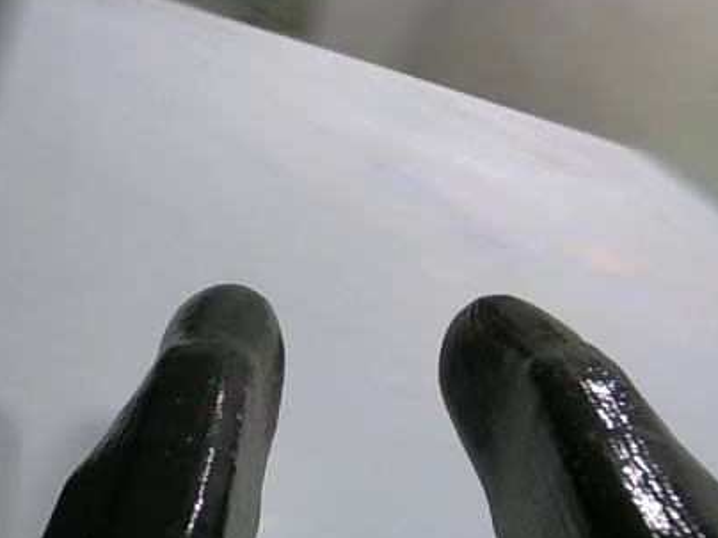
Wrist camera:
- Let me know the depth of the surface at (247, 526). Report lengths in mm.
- 69 mm from the camera.
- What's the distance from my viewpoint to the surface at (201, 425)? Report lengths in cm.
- Looks like 6.5 cm.
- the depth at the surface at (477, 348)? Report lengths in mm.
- I'd estimate 93 mm.
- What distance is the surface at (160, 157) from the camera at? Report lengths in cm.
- Roughly 36.3 cm.
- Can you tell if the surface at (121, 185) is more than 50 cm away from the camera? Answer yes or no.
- no
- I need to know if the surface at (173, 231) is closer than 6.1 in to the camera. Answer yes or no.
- no
